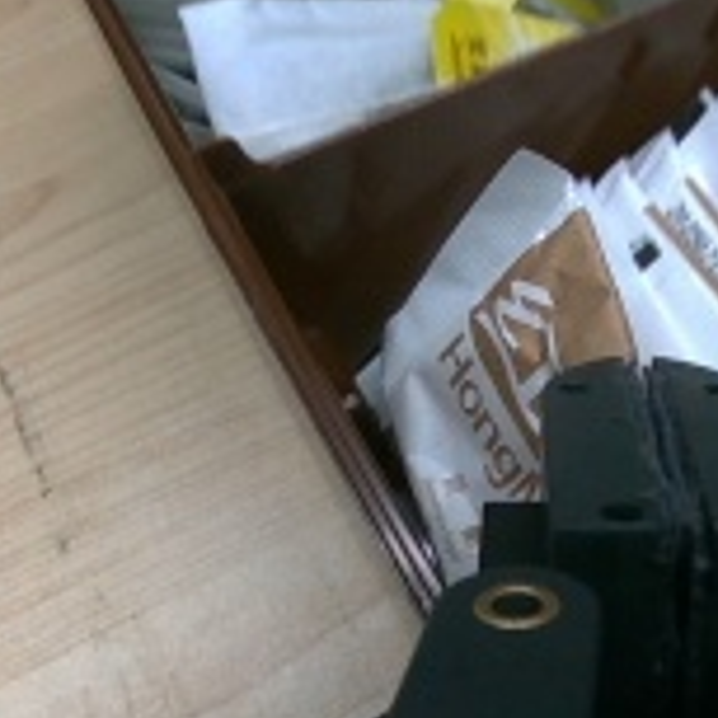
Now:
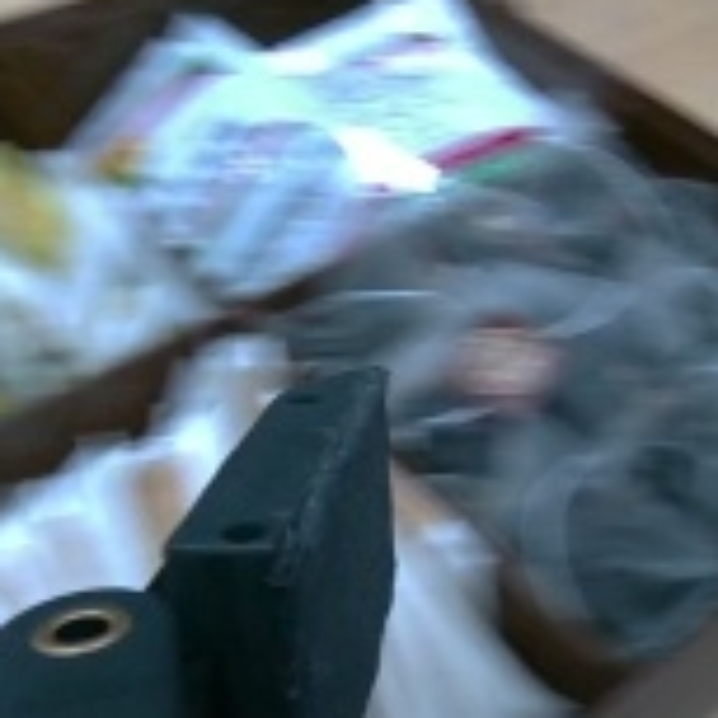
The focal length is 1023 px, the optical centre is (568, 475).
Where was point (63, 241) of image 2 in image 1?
out of view
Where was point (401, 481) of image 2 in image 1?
out of view
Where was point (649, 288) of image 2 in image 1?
out of view
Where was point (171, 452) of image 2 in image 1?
out of view
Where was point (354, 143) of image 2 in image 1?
out of view
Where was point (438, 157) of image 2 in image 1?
out of view
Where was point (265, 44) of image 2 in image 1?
out of view
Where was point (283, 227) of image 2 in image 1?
out of view
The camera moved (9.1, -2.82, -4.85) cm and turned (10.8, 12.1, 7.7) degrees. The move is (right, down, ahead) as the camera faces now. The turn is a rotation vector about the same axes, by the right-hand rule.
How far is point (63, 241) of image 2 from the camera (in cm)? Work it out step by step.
Same point in image 1: out of view, so can't triangulate
Estimated depth ≈ 23.9 cm
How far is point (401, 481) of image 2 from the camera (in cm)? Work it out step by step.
Same point in image 1: out of view, so can't triangulate
Estimated depth ≈ 19.6 cm
